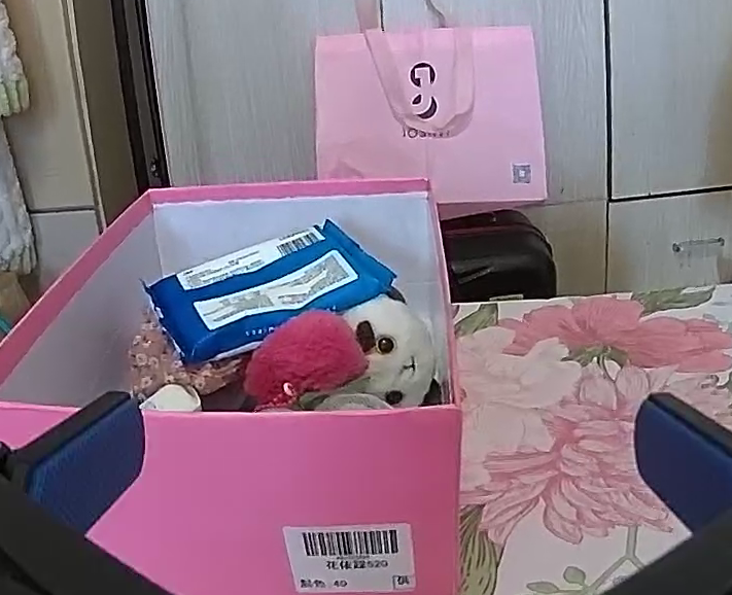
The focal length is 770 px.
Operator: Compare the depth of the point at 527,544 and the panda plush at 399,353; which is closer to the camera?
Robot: The point at 527,544.
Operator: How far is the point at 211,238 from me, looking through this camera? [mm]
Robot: 543 mm.
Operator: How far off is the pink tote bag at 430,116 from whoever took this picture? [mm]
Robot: 1034 mm.
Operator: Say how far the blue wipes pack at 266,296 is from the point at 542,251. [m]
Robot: 0.678 m.
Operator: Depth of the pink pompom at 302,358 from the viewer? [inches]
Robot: 14.8 in.
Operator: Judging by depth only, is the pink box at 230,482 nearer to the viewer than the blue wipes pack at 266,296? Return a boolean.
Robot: True
